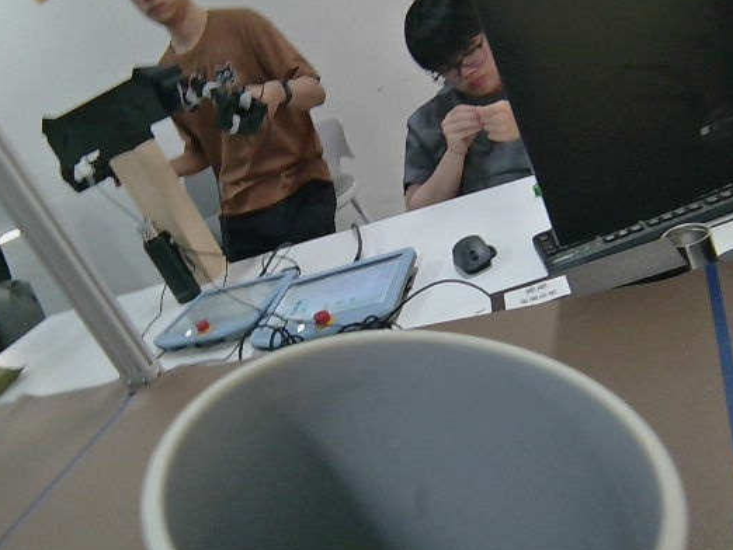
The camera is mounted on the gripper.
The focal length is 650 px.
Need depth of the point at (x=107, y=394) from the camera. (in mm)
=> About 1043 mm from the camera.
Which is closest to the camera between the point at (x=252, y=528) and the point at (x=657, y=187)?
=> The point at (x=252, y=528) is nearer the lens.
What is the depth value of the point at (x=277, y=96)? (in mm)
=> Looks like 1830 mm.
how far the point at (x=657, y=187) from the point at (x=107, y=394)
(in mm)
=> Looks like 858 mm.
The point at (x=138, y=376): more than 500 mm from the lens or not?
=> Yes
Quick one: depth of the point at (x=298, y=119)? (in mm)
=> 1948 mm from the camera.
